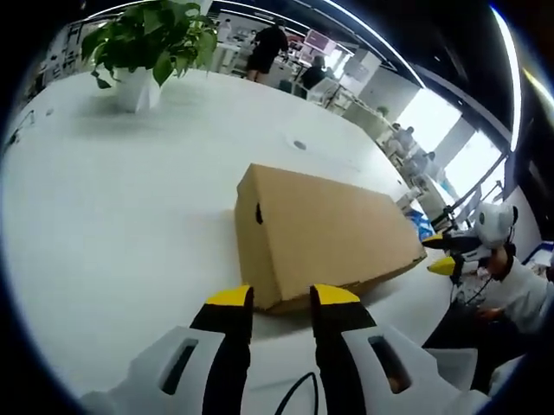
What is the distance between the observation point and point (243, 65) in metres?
2.150

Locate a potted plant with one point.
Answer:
(147, 47)

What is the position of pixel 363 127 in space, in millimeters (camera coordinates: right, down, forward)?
(1896, -1862, 3730)

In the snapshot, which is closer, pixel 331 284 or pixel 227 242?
pixel 331 284

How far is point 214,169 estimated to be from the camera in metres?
0.302

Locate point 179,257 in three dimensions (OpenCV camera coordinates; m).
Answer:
(-0.126, 0.062, 0.190)

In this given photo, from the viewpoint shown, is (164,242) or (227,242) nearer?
(164,242)

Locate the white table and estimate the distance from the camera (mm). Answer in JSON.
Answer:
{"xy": [130, 217], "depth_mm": 182}

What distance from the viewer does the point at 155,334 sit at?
0.120 metres

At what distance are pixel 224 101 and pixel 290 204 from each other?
0.501 metres

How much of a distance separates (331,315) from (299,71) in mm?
3397

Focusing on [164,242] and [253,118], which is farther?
[253,118]

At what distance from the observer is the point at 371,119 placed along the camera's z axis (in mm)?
3541

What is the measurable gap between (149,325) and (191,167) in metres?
0.253

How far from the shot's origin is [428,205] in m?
1.778

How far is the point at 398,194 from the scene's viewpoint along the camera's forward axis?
2.128 ft

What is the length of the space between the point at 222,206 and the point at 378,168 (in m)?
0.708

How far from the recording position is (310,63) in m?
2.323

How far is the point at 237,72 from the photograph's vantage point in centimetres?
219.9
